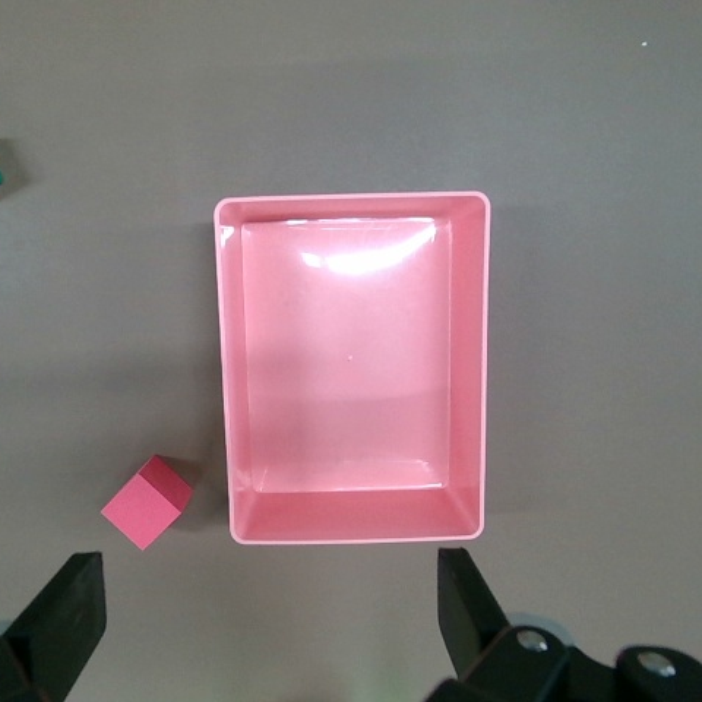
**Question:** Lining up with the pink bin at (353, 296) — what's the left/right and up/down move for the gripper?
1. right 6.1 cm, then up 6.9 cm
2. right 6.1 cm, then down 6.9 cm
3. left 6.1 cm, then down 6.9 cm
4. left 6.1 cm, then up 6.9 cm
**Answer:** 1

**Question:** Would the hand remain short of the pink bin at (353, 296) following a 90 cm forward move along its axis?
1. Yes
2. No
**Answer:** 2

